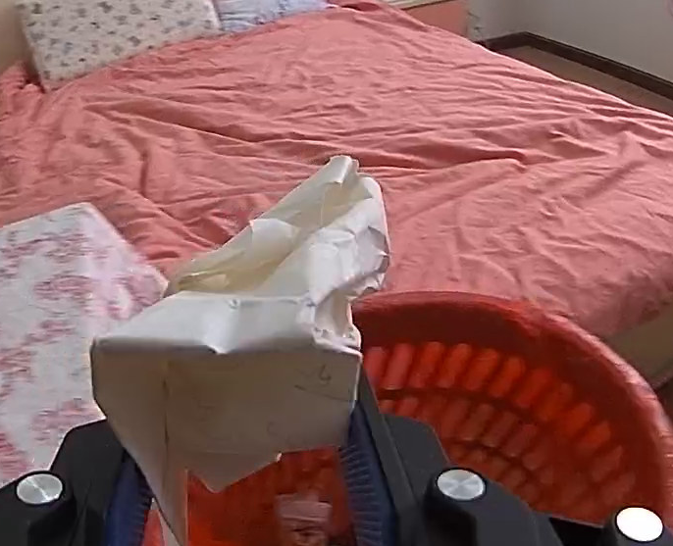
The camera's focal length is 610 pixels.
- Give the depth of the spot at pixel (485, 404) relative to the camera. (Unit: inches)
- About 15.7 in
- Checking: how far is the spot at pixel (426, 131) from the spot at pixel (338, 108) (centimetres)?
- About 24.5 cm
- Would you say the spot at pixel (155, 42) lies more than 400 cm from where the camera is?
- No
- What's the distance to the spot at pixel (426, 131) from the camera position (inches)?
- About 45.9 in
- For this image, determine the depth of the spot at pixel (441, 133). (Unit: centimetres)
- About 111.0 cm
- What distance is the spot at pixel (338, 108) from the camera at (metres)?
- About 1.317 m
